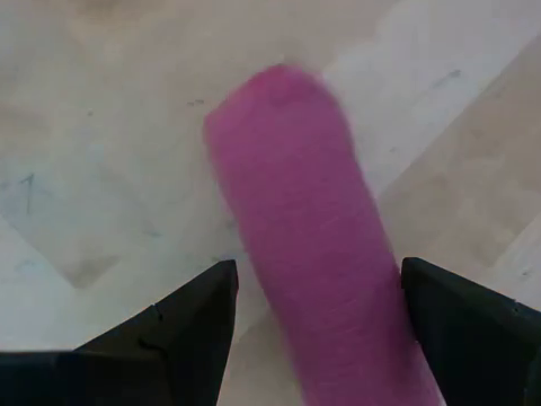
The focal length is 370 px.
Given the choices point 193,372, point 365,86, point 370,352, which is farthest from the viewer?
point 365,86

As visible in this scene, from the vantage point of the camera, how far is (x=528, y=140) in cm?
12.9

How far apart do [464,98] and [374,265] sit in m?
0.071

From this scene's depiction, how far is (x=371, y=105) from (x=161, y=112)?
0.070 meters

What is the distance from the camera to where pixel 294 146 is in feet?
0.356

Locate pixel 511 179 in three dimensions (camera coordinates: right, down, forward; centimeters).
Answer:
(8.7, -0.8, 12.7)

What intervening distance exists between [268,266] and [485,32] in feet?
0.381

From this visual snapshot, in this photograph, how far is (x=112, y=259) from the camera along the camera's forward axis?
0.374 feet

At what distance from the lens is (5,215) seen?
0.112 meters

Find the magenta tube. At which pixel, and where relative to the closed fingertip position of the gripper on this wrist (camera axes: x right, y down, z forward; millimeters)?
(311, 248), offset (-3, -7, -3)

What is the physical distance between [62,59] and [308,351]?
118 millimetres

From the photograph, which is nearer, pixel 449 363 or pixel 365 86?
pixel 449 363

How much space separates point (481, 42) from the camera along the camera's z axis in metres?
0.130

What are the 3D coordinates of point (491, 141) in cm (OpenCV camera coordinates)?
(8.0, -2.2, 12.8)

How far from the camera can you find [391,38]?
0.418ft

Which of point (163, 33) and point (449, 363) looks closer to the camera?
point (449, 363)

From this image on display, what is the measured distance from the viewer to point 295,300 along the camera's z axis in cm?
10.7

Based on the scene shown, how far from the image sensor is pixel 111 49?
11.9 centimetres
